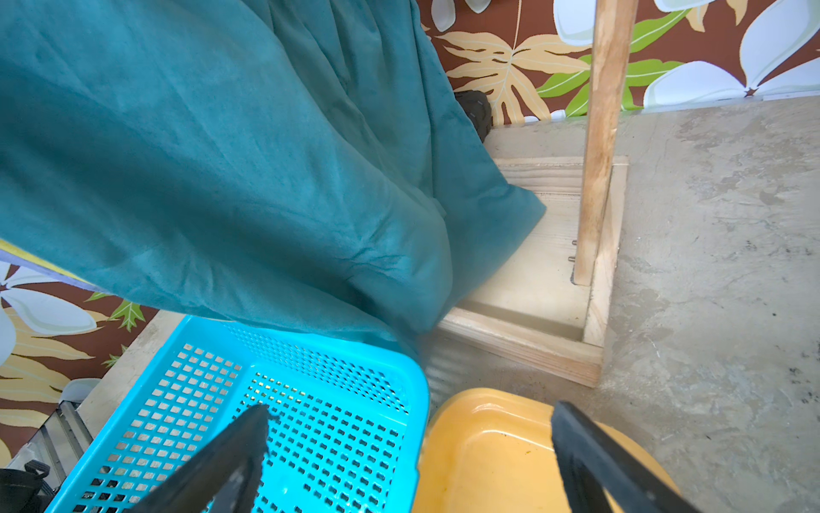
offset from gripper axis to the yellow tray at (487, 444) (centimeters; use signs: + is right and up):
7.0, -17.0
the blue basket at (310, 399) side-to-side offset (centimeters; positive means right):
-12.5
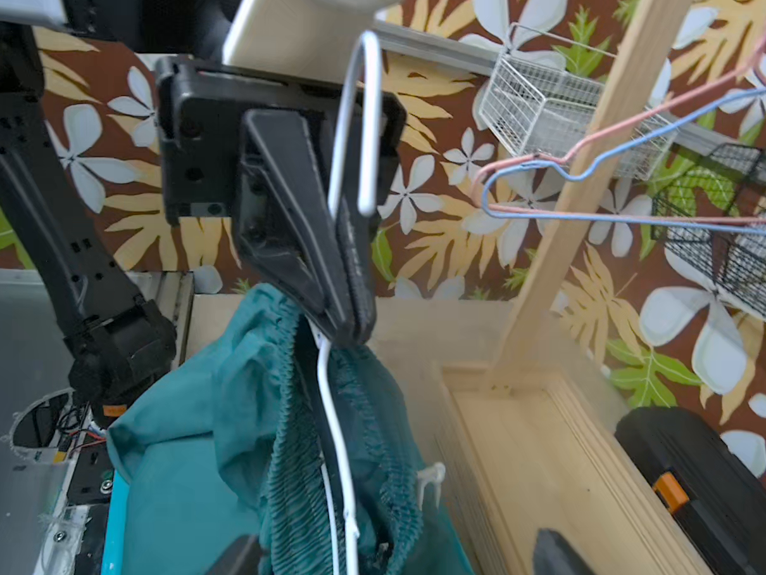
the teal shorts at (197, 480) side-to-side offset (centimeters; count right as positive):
-14.5
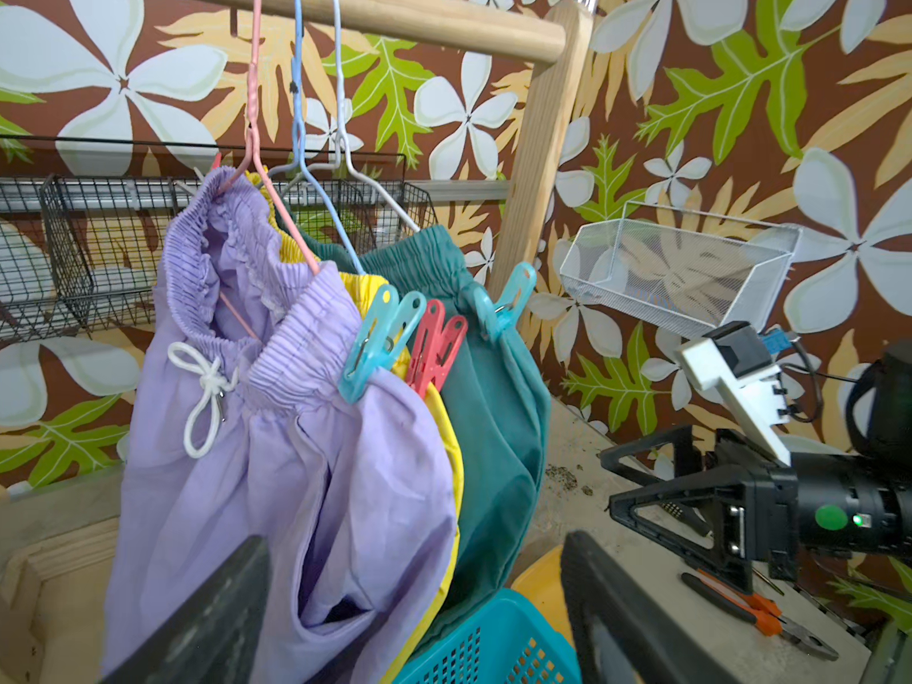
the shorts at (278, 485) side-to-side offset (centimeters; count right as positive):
-8.4
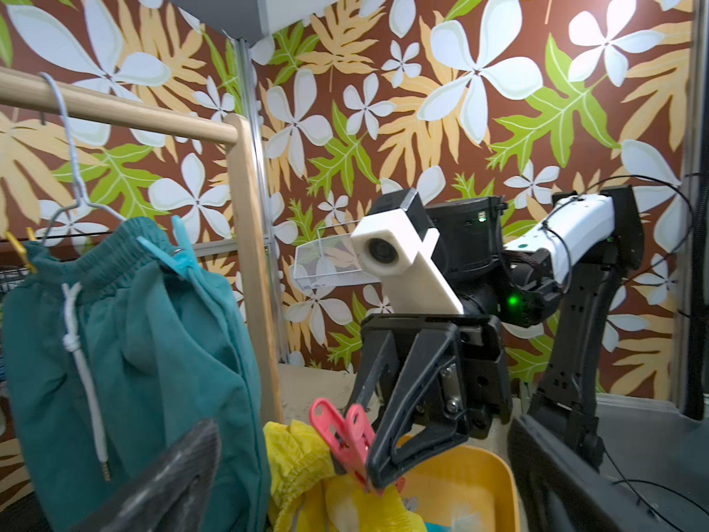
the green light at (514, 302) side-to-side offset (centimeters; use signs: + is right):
13.7
